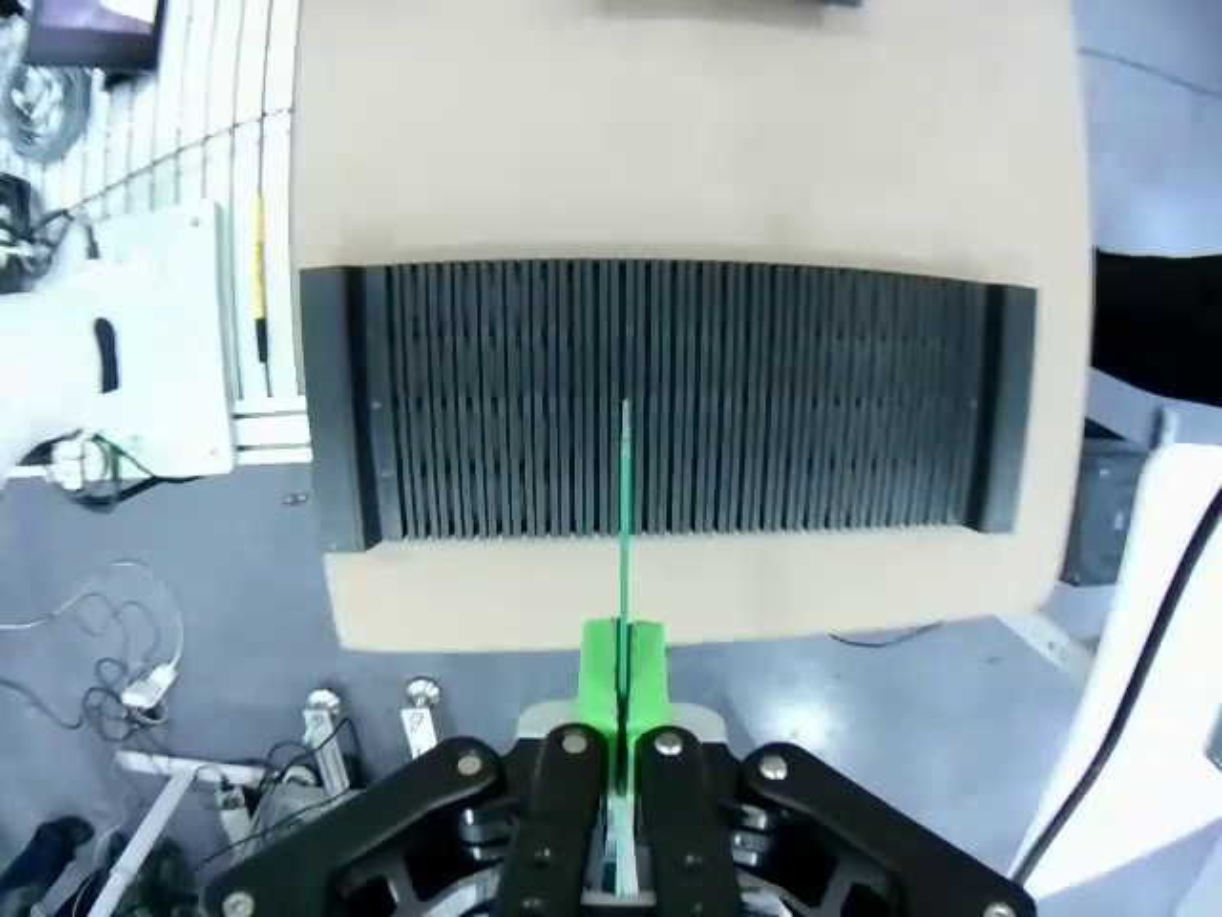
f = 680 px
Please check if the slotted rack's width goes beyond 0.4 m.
no
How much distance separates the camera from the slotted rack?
The camera is 0.432 m from the slotted rack.
